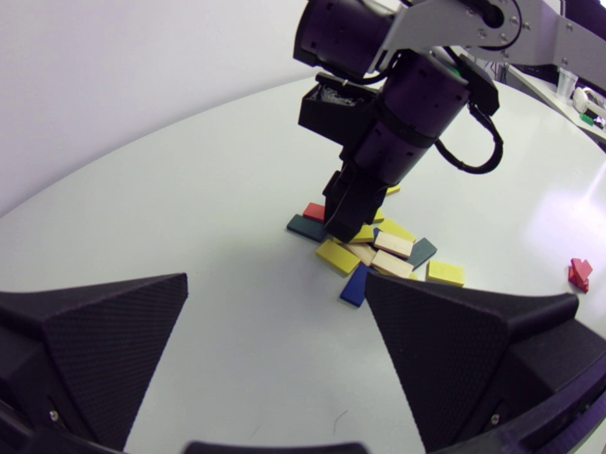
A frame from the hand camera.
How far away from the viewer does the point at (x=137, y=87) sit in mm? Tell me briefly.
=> About 434 mm from the camera.
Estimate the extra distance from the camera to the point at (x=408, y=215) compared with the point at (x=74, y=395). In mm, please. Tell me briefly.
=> by 289 mm
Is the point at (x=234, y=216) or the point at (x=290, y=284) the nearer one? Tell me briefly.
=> the point at (x=290, y=284)
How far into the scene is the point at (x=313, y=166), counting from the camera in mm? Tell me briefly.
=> Its depth is about 394 mm.
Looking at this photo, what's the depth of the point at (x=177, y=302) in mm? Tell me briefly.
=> About 95 mm.
